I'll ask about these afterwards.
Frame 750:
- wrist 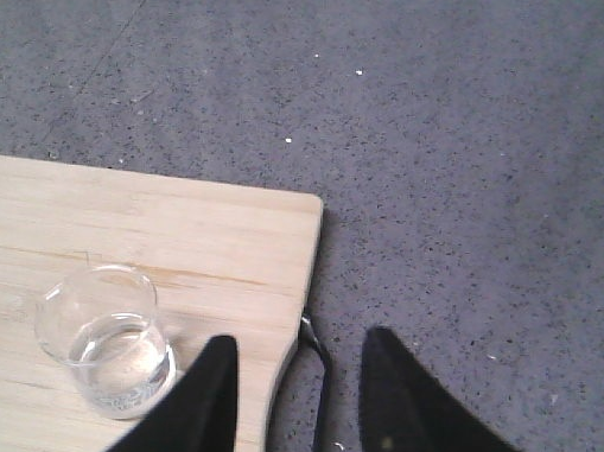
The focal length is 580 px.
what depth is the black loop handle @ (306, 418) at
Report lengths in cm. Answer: About 29.0 cm from the camera.
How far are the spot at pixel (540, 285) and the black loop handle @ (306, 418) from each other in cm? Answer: Straight line: 15.8 cm.
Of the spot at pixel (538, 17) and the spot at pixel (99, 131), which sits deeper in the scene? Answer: My answer is the spot at pixel (538, 17).
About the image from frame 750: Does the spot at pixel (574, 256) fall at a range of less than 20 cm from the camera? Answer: no
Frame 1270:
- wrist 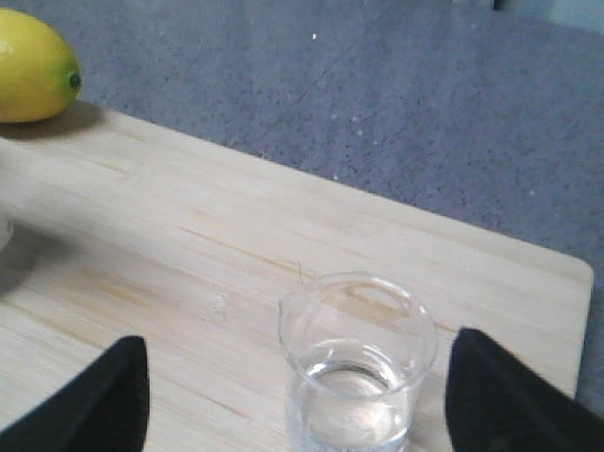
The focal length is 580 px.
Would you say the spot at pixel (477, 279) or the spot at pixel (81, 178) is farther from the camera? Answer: My answer is the spot at pixel (81, 178).
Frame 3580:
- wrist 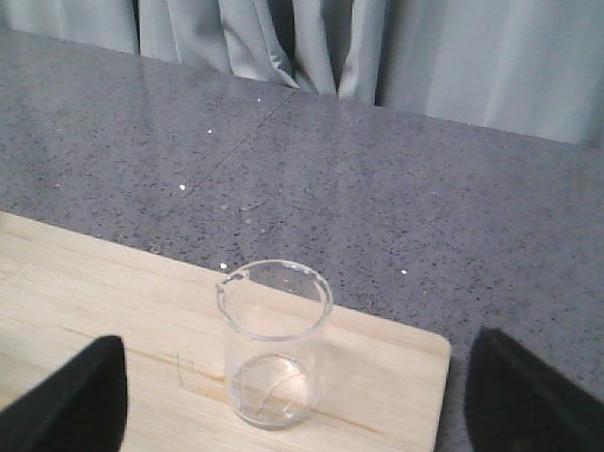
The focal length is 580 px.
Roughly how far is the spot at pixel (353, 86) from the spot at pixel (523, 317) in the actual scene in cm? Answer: Looks like 32.6 cm.
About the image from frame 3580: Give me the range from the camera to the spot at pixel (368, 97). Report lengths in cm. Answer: The depth is 60.5 cm.
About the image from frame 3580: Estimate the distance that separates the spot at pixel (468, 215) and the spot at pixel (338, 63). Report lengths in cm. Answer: Just about 24.4 cm.
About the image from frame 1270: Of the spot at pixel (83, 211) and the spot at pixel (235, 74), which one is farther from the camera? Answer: The spot at pixel (235, 74) is the more distant one.
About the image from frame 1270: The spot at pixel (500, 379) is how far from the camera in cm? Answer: The spot at pixel (500, 379) sits about 9.3 cm away.
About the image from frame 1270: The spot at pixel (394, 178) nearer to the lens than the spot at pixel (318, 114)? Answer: yes
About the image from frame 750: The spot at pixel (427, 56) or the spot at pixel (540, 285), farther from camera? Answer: My answer is the spot at pixel (427, 56).
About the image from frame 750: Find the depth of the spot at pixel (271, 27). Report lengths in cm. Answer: I'd say 52.1 cm.
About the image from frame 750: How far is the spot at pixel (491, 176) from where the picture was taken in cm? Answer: The spot at pixel (491, 176) sits about 39.8 cm away.
